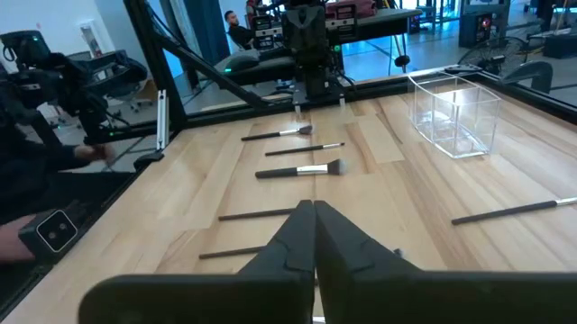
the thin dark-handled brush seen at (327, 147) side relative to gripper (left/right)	right
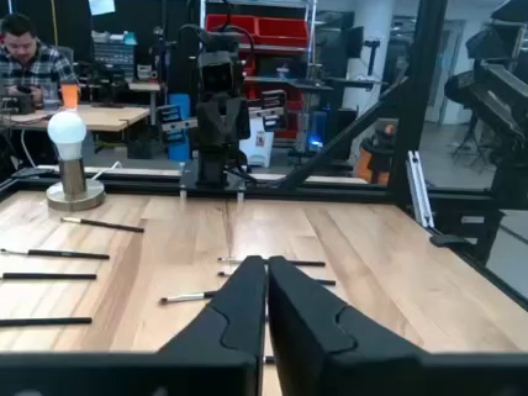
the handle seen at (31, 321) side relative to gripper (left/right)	left
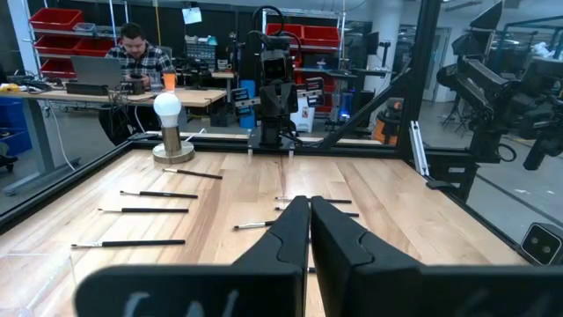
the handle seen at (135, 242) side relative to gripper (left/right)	left
